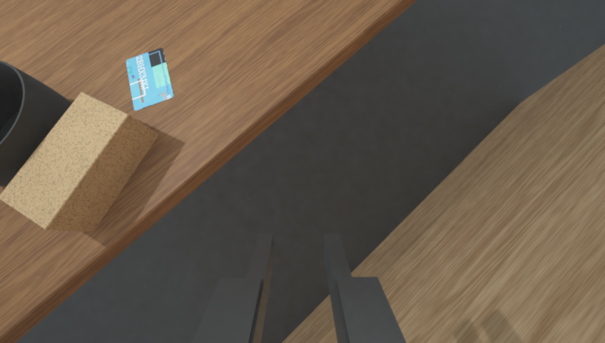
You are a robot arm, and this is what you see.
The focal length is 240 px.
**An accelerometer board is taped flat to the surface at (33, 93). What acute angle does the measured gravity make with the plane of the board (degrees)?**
0°

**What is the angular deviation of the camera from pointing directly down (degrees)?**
16°

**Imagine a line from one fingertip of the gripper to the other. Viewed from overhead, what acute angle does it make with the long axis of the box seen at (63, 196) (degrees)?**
63°

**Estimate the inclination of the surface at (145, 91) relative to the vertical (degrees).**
90°

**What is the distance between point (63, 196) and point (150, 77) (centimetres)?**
18.0 centimetres

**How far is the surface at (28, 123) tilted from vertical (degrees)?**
0°

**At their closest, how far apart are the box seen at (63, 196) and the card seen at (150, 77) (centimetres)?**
1.4 centimetres

